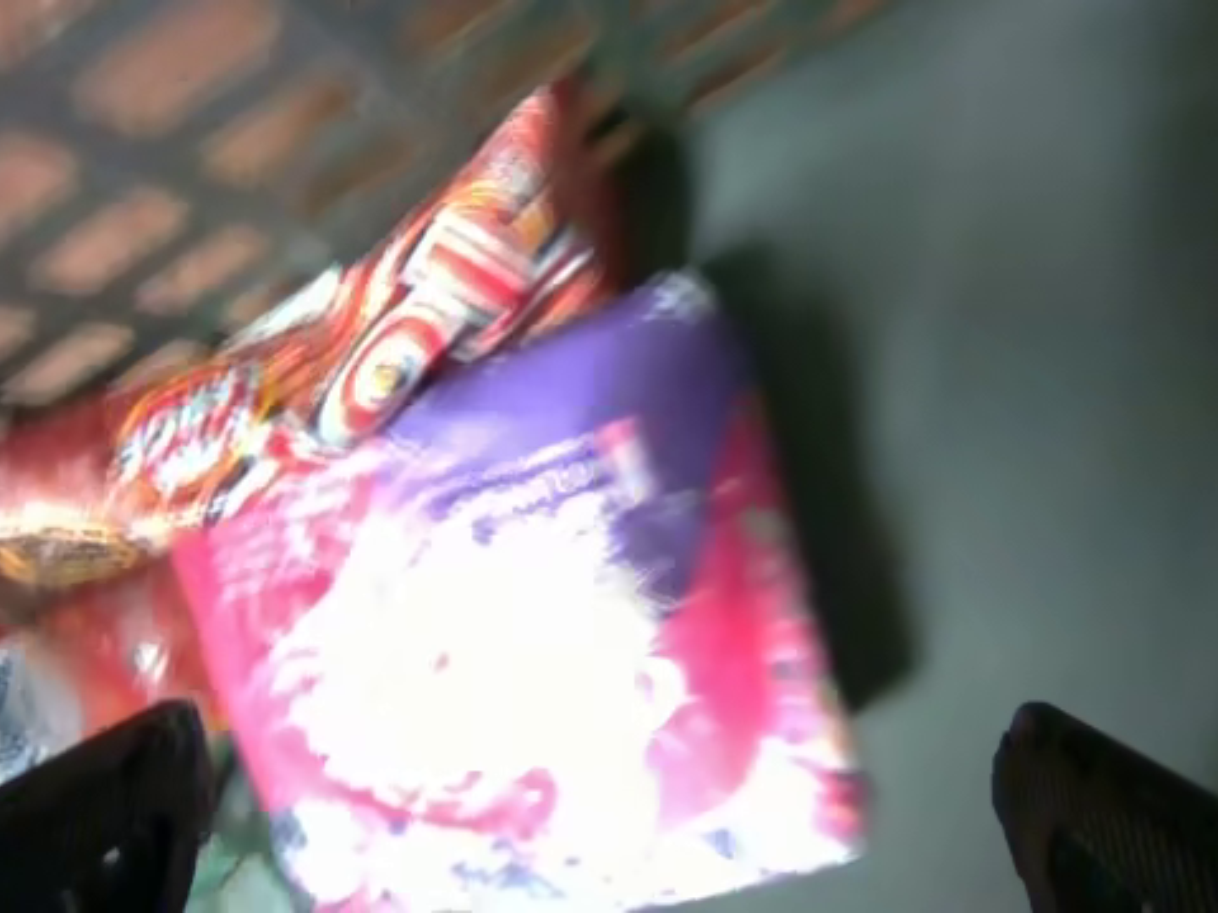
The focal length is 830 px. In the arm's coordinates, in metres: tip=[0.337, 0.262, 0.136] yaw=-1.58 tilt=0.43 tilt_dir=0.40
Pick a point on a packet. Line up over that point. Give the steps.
Packet: at (511, 642)
Going straight down, the gripper lands at: (674, 565)
Gap right in the image ≈ -0.027 m
Gap up in the image ≈ -0.006 m
Image right, in the arm's axes = (cos(yaw), sin(yaw)) = (cos(-1.58), sin(-1.58)) = (-0.009, -1.000)
Image up, in the arm's axes = (-sin(yaw), cos(yaw)) = (1.000, -0.009)
Move = gap right × image right + gap up × image up = -0.027 × (-0.009, -1.000) + (-0.006) × (1.000, -0.009) = (-0.006, 0.027) m
Goal = tip + move = (0.337, 0.262) + (-0.006, 0.027) = (0.331, 0.289) m
Distance to move = √((-0.006)² + 0.027²) = 0.028 m
Lined up before the move (within 0.02 m)? 0.028 ≥ 0.02, so no
